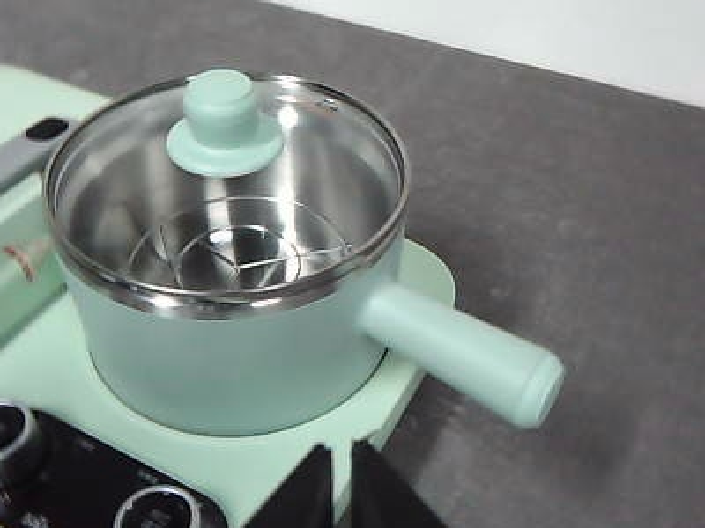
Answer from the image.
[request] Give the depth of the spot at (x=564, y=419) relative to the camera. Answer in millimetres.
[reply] 426
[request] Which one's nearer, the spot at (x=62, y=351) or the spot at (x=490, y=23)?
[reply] spot at (x=62, y=351)
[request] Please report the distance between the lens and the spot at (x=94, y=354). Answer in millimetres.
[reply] 359
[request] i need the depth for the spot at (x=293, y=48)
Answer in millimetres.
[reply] 713
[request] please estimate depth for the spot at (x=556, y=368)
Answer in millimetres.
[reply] 305
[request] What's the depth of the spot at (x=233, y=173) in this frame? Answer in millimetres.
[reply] 318
